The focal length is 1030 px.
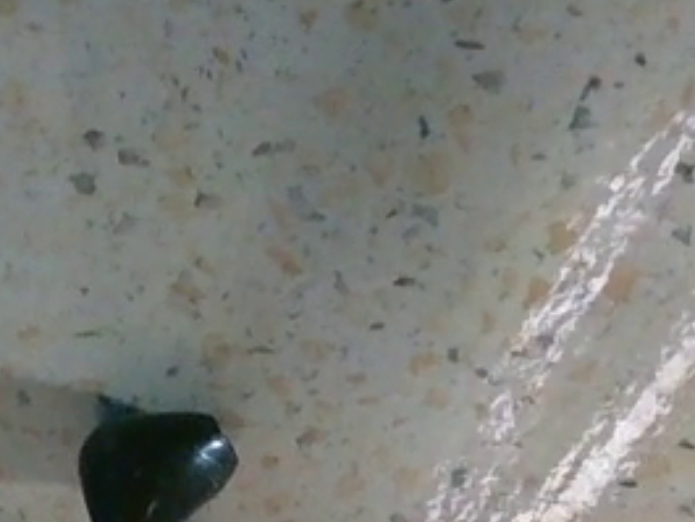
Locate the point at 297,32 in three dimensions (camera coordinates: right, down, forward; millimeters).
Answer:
(-4, -21, 95)

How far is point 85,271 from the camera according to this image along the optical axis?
4.14 inches

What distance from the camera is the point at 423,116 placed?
9.9cm

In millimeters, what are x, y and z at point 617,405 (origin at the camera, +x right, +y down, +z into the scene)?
(30, 16, 114)

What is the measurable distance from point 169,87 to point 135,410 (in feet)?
0.121

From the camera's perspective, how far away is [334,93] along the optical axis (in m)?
0.097

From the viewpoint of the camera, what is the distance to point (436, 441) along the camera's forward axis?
0.116 metres

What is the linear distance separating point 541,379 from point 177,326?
0.131 feet

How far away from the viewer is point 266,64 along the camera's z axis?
0.315 ft

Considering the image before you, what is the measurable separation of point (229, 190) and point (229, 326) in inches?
0.61

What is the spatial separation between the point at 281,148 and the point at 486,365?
0.033 meters

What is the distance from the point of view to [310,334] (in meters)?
0.109

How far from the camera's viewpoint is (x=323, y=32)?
0.311 feet

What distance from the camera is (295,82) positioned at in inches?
3.81

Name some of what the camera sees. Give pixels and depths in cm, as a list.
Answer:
- black earbud (156, 507): 10.9 cm
